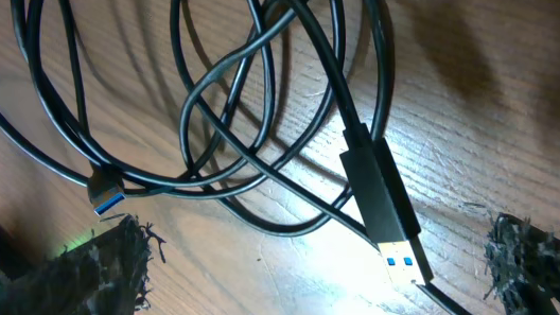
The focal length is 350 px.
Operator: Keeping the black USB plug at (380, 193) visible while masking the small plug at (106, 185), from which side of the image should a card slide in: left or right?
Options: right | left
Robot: left
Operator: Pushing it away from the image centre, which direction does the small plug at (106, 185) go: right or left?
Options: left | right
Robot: left
